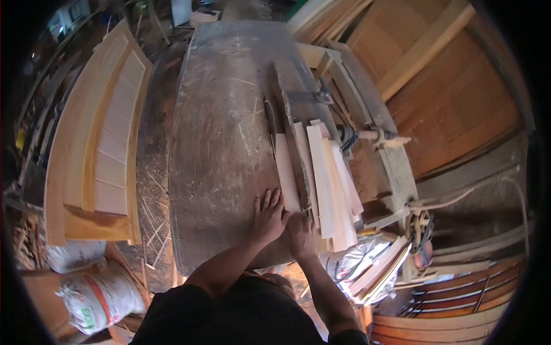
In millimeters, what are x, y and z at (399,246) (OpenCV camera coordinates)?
(723, 402, 742)

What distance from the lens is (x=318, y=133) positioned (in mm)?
610

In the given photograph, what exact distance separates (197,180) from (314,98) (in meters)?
0.626

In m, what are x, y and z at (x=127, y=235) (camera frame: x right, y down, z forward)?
(-1.119, 0.468, 0.971)

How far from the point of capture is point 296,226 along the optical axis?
0.533 meters

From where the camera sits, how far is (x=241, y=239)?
524 mm

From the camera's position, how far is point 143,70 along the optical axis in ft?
5.006

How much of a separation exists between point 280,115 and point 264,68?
0.319 metres

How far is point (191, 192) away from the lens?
0.533 meters

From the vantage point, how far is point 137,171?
128.0 cm

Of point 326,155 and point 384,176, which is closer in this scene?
point 326,155

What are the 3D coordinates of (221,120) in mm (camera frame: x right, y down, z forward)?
(-191, -212, 637)

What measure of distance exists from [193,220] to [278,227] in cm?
26.5

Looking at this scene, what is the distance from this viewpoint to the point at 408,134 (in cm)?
154.0

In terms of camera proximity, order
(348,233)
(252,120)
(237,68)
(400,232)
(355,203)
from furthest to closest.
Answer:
(400,232), (237,68), (252,120), (355,203), (348,233)

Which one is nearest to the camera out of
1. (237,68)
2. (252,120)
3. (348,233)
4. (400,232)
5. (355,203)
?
(348,233)

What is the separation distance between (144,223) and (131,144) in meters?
0.763

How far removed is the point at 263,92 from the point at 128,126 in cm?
147.5

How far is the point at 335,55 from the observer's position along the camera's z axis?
1.067 m

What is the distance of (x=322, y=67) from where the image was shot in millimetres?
1211

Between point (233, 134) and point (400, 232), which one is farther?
point (400, 232)

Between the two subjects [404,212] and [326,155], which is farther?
[404,212]

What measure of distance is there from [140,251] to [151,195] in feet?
1.679
